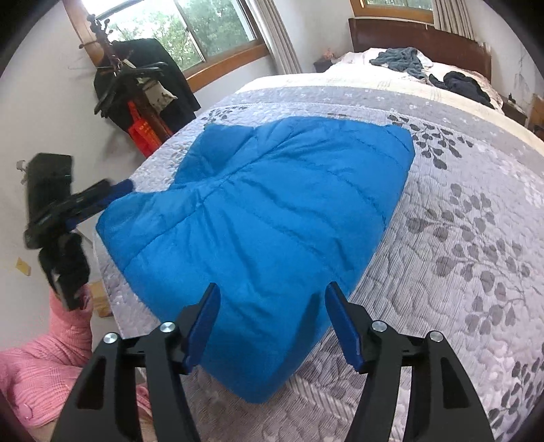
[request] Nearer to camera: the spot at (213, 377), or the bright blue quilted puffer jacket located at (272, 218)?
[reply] The bright blue quilted puffer jacket located at (272, 218).
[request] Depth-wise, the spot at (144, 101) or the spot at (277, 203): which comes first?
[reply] The spot at (277, 203).
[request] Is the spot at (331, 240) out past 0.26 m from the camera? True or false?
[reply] False.
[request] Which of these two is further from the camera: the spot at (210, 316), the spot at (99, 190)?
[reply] The spot at (99, 190).
